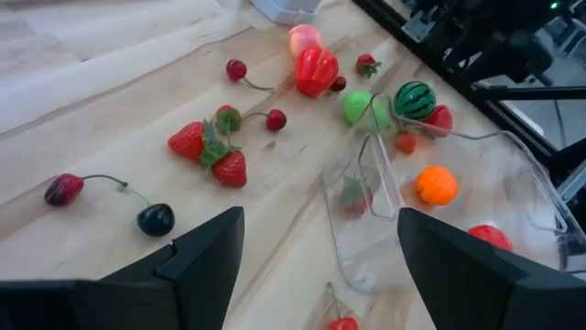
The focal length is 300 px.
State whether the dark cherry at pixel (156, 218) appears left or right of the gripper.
Left.
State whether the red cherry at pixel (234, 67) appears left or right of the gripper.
Left.
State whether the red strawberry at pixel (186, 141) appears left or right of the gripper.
Left.
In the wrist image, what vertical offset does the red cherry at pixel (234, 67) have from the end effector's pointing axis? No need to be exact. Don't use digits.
Up five centimetres.
